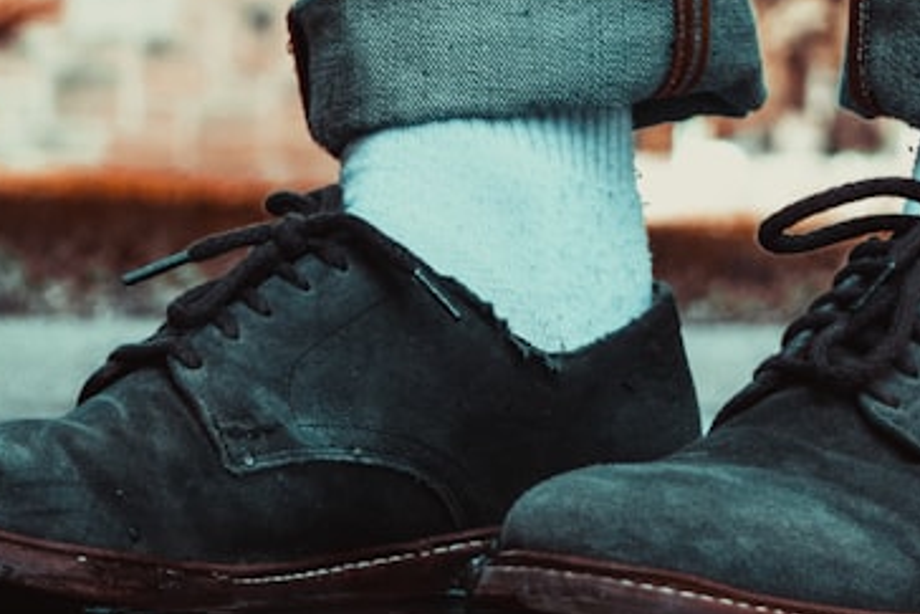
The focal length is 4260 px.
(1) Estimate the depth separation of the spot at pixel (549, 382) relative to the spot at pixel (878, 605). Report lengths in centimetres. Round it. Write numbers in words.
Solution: Nineteen centimetres
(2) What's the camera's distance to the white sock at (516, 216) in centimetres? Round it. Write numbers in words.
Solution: One hundred forty-three centimetres
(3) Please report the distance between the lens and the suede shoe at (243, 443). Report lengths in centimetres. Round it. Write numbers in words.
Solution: One hundred thirty-eight centimetres
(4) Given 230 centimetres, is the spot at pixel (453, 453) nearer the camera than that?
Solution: Yes
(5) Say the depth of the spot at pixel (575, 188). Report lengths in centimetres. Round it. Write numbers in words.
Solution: One hundred forty-four centimetres
